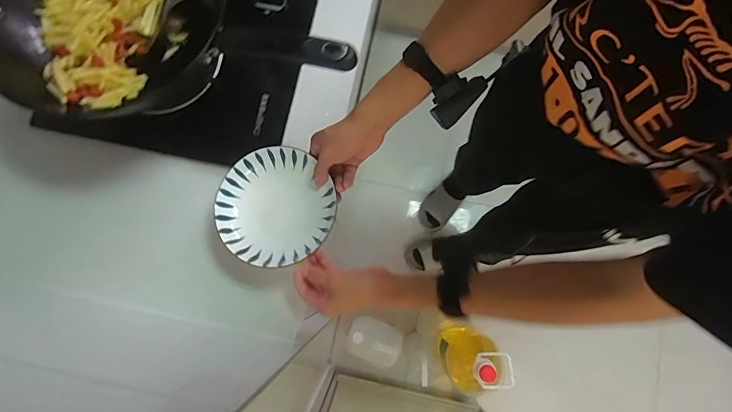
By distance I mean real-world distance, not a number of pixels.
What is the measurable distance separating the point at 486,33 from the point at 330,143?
0.728ft

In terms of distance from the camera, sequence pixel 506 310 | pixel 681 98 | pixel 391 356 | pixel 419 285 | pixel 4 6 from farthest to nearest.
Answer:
pixel 391 356, pixel 4 6, pixel 419 285, pixel 506 310, pixel 681 98

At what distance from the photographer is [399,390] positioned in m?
1.31

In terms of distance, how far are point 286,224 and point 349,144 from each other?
0.16 metres

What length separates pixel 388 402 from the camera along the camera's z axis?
127.6 cm

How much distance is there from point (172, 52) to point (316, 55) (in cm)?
27.8

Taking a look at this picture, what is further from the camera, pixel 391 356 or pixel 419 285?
pixel 391 356

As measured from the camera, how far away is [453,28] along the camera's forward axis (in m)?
0.46

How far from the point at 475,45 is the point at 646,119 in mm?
209

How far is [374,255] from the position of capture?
1381 mm

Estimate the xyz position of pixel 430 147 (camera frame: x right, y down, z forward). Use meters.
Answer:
(0.225, -0.204, 1.461)

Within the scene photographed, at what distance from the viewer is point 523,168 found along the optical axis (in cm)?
80.2

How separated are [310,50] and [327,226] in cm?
23.5

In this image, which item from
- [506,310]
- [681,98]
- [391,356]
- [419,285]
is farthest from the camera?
[391,356]

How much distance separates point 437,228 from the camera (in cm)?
142.7

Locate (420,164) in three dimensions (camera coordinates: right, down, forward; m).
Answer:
(0.190, -0.145, 1.462)

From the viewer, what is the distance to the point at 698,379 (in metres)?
1.76

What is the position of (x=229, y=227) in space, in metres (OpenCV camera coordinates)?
(-0.196, 0.031, 0.604)

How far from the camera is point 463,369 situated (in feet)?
4.17

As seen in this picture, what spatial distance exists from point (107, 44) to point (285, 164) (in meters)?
0.30

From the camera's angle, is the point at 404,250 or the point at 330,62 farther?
the point at 404,250

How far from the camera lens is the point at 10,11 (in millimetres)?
572

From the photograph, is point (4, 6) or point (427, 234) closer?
point (4, 6)
